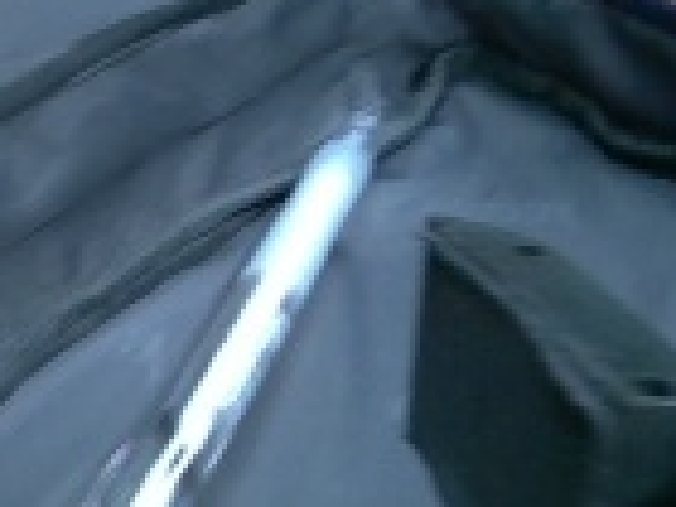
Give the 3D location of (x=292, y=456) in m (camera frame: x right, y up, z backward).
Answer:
(-0.008, -0.033, -0.176)

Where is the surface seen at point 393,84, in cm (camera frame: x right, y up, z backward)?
(1.1, 3.7, -23.9)

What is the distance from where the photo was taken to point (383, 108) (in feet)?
0.765

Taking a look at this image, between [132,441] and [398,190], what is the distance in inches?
3.18

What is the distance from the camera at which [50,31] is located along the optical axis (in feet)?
0.597

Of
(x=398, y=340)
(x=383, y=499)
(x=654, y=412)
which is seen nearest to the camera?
(x=654, y=412)

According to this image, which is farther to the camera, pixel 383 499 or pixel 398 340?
pixel 398 340

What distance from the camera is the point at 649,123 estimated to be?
0.769 ft

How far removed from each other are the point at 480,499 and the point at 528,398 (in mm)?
13

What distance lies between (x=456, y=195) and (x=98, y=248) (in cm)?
7.7

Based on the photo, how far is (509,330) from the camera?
0.089 meters

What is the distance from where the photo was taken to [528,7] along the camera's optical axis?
230 millimetres

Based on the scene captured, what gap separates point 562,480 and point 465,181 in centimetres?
15.1

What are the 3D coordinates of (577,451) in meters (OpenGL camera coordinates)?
(0.016, -0.014, -0.079)

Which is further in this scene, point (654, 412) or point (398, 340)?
point (398, 340)

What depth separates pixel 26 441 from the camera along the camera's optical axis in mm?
164

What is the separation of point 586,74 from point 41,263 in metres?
0.122

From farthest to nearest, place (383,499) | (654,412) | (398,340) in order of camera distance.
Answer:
(398,340), (383,499), (654,412)

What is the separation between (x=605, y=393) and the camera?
0.079 metres

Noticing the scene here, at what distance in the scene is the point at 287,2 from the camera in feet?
0.692

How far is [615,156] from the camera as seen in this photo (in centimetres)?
23.9

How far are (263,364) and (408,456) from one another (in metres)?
0.028
